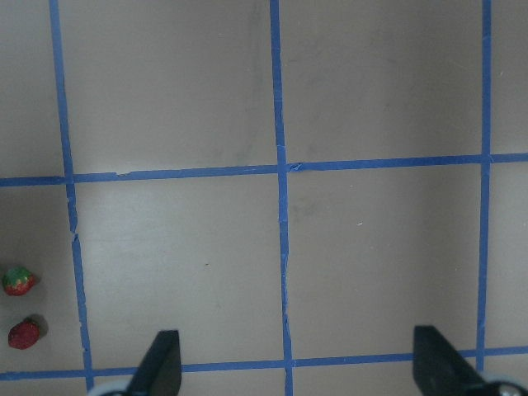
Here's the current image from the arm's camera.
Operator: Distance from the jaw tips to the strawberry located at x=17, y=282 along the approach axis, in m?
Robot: 0.262
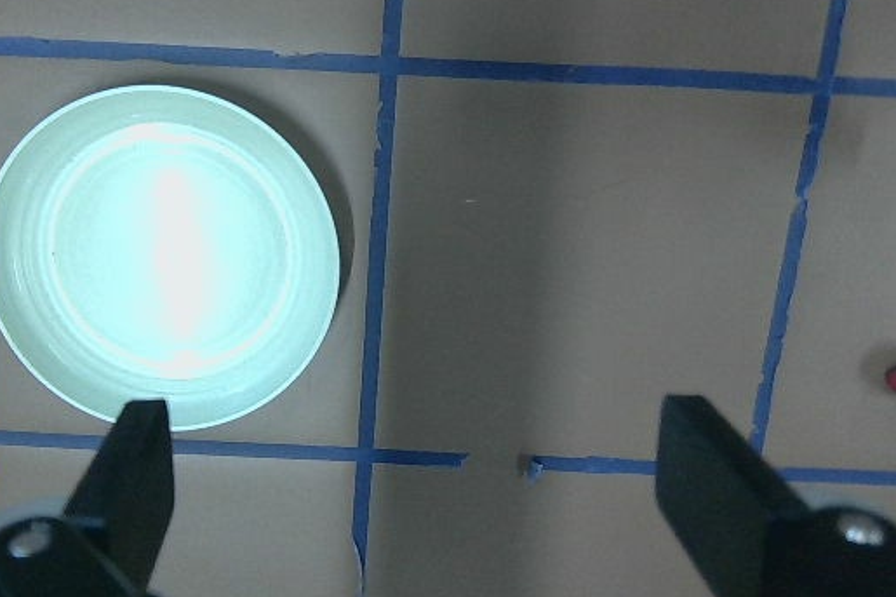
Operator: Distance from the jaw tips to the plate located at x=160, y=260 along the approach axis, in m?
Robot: 0.301
